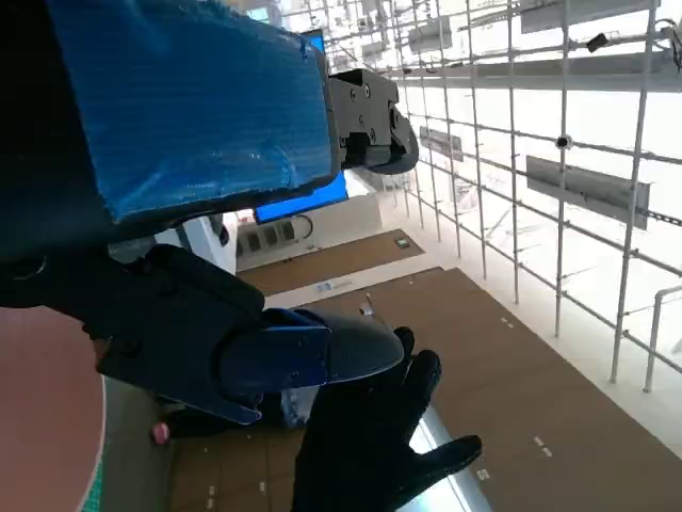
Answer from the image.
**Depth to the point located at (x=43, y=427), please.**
about 28 centimetres

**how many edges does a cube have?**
12 edges

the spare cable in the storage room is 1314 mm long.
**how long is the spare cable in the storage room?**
1314 mm

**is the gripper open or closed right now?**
it's open

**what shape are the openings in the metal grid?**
rectangular

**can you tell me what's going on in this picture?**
a tilted indoor view past a dark gripper with blue tape on it, with a black hand shape below, brown flooring and a white metal grid along one side.

